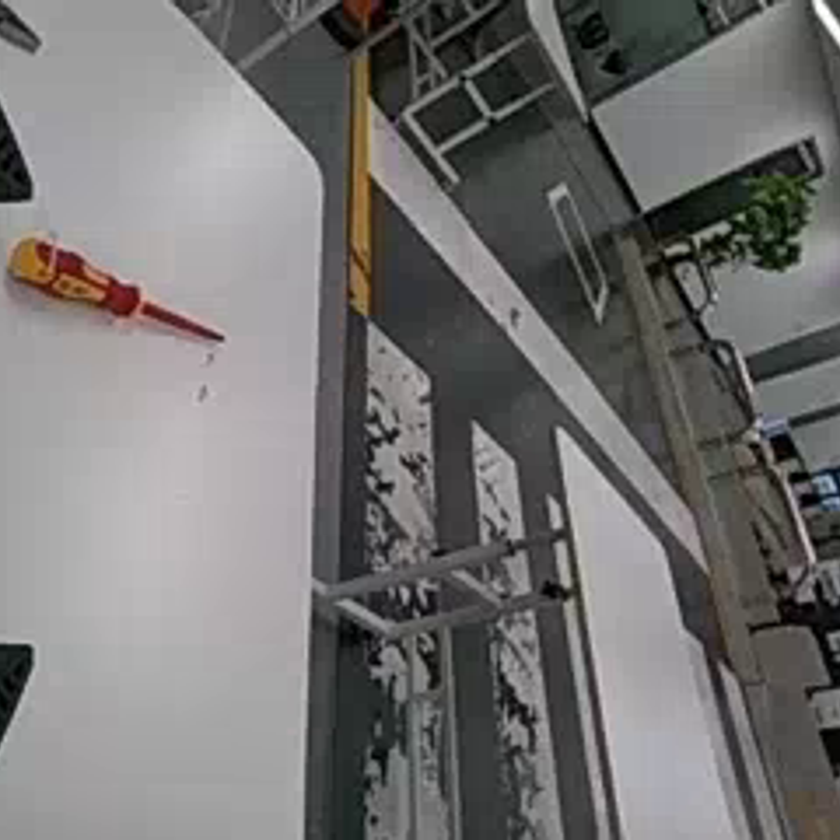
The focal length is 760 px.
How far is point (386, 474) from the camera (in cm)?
236.1
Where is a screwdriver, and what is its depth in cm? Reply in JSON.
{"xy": [47, 267], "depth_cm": 47.5}
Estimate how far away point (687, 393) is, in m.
7.374
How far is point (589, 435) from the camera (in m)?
4.379
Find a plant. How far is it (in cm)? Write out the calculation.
Location: (761, 236)
Endpoints: (755, 263), (760, 175)
Size in the image = √((760 − 755)² + (263 − 175)²) = 88 px
True size ≈ 87.9 cm
Depth = focal length × true size / size in the image = 760 × 87.9 / 88 = 759.1 cm
